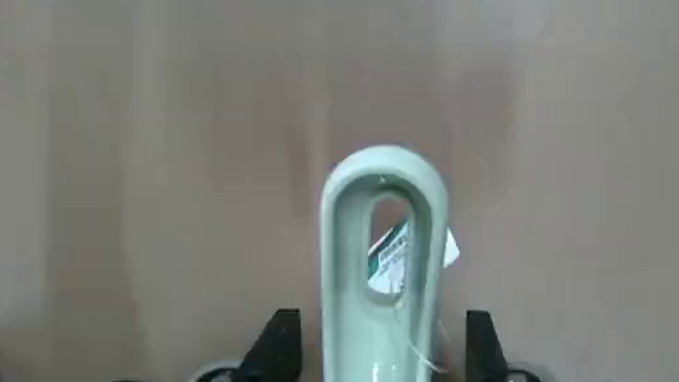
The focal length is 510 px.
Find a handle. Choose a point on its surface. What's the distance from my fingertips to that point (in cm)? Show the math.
Where the fingertips would meet: pixel (385, 333), depth: about 15.6 cm
Handle: pixel (376, 377), depth: about 14.9 cm
Forward = object depth - fingertip depth = 14.9 - 15.6 = -0.7 cm
Right of the fingertips: about -0.2 cm
Down from the fingertips: about 1.1 cm
Straight-line distance = sqrt(forward^2 + right^2 + down^2) = sqrt((-0.7)^2 + (-0.2)^2 + 1.1^2) = 1.3 cm
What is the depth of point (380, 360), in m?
0.15
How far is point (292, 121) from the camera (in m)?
0.21
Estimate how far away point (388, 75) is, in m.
0.21
